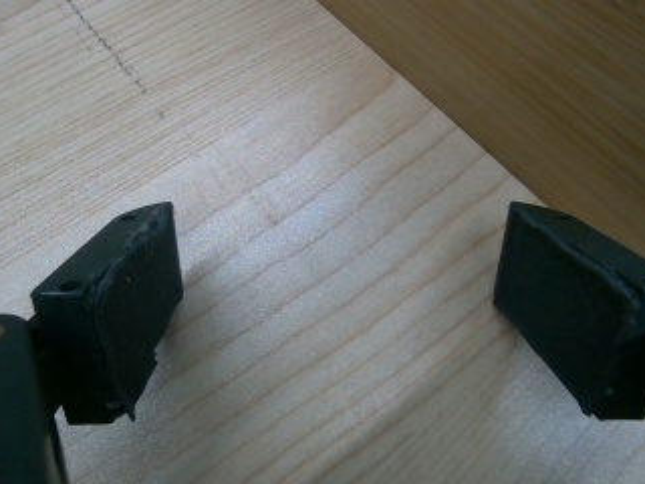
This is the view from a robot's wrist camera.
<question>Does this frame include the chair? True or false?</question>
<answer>False.</answer>
<question>which is nearer, point (275, 202) or point (303, 434)</question>
<answer>Point (303, 434) is closer to the camera.</answer>
